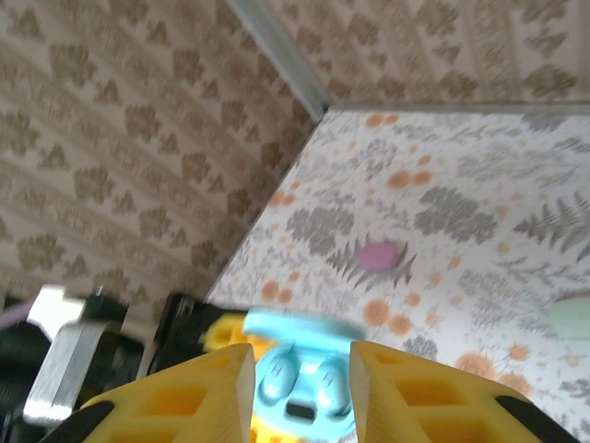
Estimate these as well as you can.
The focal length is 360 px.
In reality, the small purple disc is 5.8 cm wide.
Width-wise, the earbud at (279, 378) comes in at 1.5 cm.
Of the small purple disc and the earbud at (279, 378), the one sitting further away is the small purple disc.
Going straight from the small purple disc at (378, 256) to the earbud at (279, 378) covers 39.4 cm.
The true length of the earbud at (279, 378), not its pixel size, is 2.3 cm.
